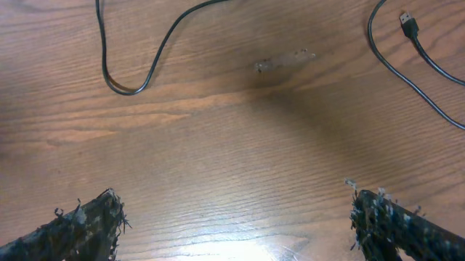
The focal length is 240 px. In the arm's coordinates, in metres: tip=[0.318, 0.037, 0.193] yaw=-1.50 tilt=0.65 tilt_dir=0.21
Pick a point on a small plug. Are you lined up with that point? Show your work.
Small plug: pixel (410, 28)
Going straight down, the gripper lands at: (247, 192)
Error right in the picture ≈ 0.211 m
Error up in the picture ≈ 0.207 m
Picture right, in the arm's axes = (cos(yaw), sin(yaw)) = (cos(-1.50), sin(-1.50)) = (0.071, -0.997)
Picture up, in the arm's axes = (-sin(yaw), cos(yaw)) = (0.997, 0.071)
Move = error right × picture right + error up × picture up = 0.211 × (0.071, -0.997) + 0.207 × (0.997, 0.071) = (0.221, -0.196) m
New position = tip + move = (0.318, 0.037) + (0.221, -0.196) = (0.539, -0.159) m
Distance to move = √(0.221² + (-0.196)²) = 0.295 m
Lined up (within 0.02 m)? 0.295 ≥ 0.02, so no
